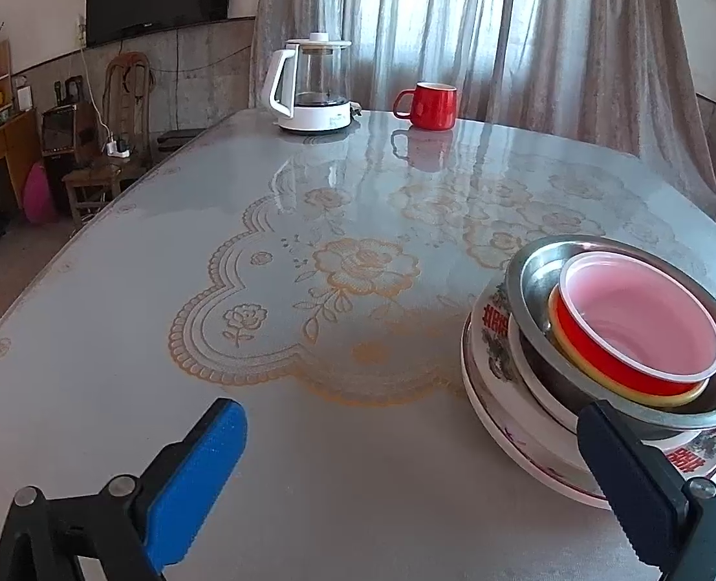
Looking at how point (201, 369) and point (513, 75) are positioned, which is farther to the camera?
point (513, 75)

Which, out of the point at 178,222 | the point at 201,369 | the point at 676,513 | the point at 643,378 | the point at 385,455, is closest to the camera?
the point at 676,513

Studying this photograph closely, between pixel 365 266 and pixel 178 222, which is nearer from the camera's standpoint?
pixel 365 266

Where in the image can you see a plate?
(518,441)

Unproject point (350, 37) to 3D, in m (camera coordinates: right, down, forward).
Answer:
(-0.065, -1.110, 1.498)

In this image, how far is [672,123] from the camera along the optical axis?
131.0 centimetres

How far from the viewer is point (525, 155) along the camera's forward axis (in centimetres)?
57.5

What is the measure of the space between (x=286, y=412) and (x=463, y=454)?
0.297 feet

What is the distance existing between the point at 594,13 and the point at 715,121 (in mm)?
1224

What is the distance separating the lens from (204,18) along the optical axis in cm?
150.2

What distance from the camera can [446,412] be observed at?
7.75 inches

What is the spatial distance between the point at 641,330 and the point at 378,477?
0.611 ft

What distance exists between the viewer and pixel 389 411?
0.198 m

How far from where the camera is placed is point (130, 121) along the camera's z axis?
1.788 metres

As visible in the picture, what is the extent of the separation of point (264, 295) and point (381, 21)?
1.653 meters

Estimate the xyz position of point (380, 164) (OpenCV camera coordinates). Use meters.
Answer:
(0.026, -0.159, 0.485)

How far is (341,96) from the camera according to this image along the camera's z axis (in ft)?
1.927

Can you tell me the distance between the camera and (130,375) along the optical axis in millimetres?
205
